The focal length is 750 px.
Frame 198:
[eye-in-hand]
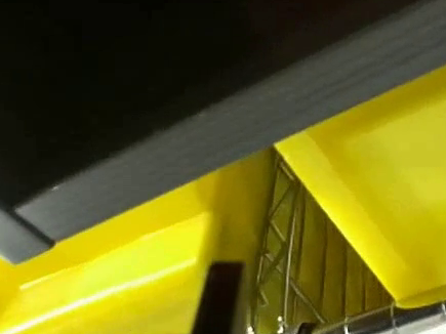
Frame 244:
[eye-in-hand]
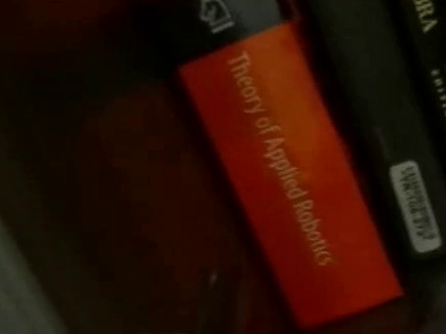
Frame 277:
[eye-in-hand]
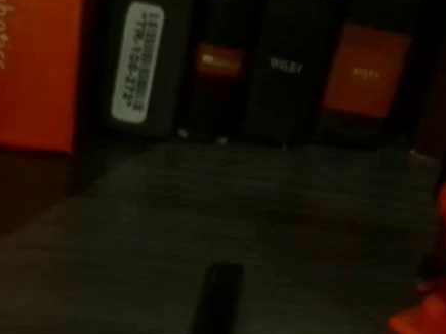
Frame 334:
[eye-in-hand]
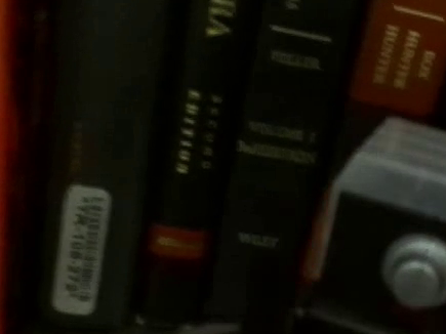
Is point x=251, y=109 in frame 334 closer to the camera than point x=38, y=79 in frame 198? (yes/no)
yes
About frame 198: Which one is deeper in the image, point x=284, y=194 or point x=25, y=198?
point x=284, y=194
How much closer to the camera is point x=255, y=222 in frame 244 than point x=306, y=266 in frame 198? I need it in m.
0.202 metres
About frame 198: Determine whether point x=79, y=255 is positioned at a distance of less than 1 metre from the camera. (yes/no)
yes
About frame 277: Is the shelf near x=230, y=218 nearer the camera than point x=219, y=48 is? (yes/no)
yes
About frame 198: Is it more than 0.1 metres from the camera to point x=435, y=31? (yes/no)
yes
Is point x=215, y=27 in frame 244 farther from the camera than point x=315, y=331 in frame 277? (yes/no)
yes
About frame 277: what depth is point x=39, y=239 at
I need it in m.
about 0.217 metres
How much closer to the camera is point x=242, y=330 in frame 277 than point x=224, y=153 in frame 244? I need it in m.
0.126 metres
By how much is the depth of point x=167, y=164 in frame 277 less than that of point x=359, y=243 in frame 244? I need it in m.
0.042 metres
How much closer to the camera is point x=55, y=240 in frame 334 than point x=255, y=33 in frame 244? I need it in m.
0.064 metres
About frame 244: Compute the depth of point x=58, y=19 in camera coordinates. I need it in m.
about 0.241 metres
